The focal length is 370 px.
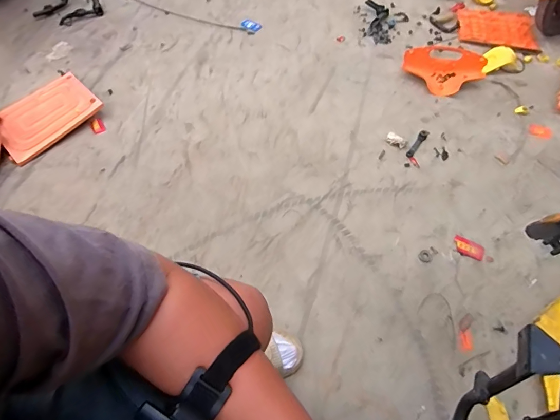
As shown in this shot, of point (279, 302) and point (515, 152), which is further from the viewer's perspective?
point (515, 152)

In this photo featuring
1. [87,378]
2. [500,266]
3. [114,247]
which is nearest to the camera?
[114,247]

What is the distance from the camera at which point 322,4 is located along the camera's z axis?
1.729 meters

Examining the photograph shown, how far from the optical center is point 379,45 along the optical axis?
5.116 feet

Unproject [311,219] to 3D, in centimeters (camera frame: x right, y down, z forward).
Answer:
(9.3, 2.8, 108.4)

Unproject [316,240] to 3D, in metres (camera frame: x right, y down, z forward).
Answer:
(0.104, 0.087, 1.050)

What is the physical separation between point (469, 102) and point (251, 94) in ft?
2.664

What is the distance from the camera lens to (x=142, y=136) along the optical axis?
1250 mm

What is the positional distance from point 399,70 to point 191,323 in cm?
141.1

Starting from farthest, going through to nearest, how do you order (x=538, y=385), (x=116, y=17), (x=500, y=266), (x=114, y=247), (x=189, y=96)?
1. (x=116, y=17)
2. (x=189, y=96)
3. (x=500, y=266)
4. (x=538, y=385)
5. (x=114, y=247)

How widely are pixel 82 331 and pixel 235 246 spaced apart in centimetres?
77.8

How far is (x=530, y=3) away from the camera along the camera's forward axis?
1755mm

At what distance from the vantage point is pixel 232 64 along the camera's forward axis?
1.486 m

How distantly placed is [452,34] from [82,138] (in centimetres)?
153.6

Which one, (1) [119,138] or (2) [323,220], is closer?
(2) [323,220]

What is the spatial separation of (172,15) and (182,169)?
0.927 meters

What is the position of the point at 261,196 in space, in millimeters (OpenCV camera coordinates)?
(-58, -42, 1133)

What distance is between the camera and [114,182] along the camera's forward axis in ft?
3.771

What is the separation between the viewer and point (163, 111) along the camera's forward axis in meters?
1.326

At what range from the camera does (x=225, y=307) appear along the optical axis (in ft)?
1.125

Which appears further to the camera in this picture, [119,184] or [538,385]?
[119,184]

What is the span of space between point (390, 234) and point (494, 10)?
1365mm

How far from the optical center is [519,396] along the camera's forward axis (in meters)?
0.813
